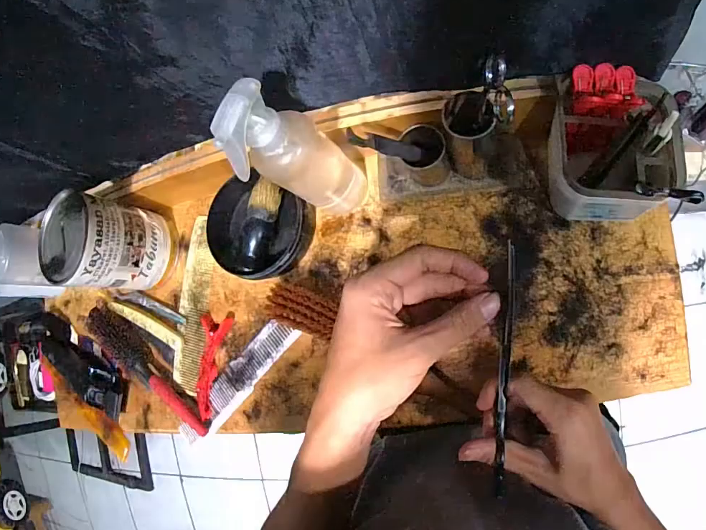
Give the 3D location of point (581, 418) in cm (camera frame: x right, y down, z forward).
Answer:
(14.3, 9.7, 24.0)

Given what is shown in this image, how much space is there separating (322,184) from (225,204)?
0.342 feet

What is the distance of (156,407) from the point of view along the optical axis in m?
0.45

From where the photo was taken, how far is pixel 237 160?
0.818 ft

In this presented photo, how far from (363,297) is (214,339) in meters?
0.23

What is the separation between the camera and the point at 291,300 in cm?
37.7

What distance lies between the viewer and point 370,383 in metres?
0.24

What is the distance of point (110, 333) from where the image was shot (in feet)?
1.54

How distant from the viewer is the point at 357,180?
39.3cm

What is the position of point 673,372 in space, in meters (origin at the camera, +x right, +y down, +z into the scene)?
(0.278, 0.091, 0.302)

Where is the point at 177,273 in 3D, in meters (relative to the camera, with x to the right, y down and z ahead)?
(-0.195, 0.005, 0.460)

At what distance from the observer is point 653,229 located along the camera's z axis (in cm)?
32.3

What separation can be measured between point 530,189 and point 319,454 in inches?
10.79

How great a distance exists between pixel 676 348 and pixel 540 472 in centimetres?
18.3

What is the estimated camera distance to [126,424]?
46.5cm

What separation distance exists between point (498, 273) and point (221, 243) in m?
0.25

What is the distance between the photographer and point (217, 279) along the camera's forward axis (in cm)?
44.1
